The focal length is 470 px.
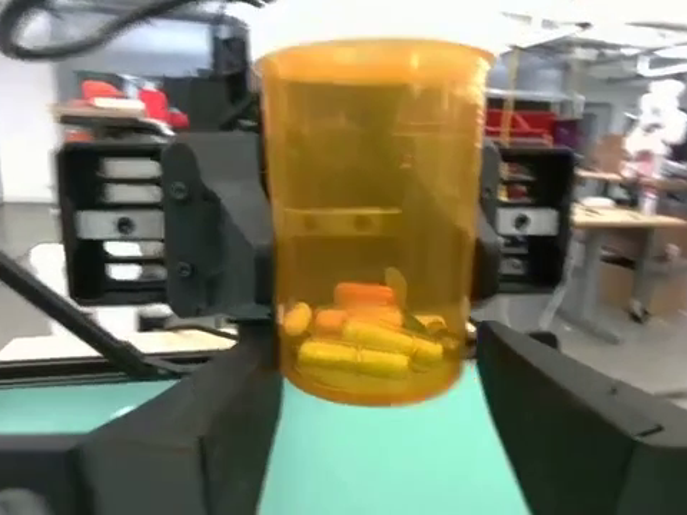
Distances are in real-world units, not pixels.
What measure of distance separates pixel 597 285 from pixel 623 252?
29.8 cm

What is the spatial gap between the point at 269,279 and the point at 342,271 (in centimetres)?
1.6

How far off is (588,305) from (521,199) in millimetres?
3396

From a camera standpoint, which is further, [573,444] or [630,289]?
[630,289]

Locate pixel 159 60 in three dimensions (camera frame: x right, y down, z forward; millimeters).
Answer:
(-1721, -1839, 4274)

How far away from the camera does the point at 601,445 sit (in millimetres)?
64

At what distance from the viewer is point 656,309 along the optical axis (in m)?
3.245

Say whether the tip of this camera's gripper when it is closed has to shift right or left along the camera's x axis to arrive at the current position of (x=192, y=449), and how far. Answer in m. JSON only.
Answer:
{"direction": "left", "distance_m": 0.027}

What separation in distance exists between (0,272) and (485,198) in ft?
1.814

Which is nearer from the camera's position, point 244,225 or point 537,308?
point 244,225

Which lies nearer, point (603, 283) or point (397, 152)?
point (397, 152)

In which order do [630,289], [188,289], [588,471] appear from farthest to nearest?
[630,289], [188,289], [588,471]

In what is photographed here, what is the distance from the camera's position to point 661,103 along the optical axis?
2856mm

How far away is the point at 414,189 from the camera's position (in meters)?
0.079

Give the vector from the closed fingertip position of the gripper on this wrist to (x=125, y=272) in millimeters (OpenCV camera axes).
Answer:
(-90, -13, 60)

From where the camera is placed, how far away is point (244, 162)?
0.138m

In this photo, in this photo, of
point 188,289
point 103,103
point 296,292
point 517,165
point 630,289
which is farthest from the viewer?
point 630,289

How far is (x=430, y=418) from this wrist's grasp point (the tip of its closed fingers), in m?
0.461

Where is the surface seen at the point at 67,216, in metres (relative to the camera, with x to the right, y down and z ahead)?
(-0.092, -0.014, 0.152)

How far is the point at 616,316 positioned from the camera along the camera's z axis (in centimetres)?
325.7

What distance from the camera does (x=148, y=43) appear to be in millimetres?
4239

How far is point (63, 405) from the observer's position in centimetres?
51.3

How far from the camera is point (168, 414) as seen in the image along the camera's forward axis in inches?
2.45

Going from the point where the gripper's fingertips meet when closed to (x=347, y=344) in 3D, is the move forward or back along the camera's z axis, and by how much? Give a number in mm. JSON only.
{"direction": "back", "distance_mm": 24}

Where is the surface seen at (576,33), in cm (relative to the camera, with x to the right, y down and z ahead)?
(242.5, -233.9, 483.7)

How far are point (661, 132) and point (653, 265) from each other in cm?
87.6
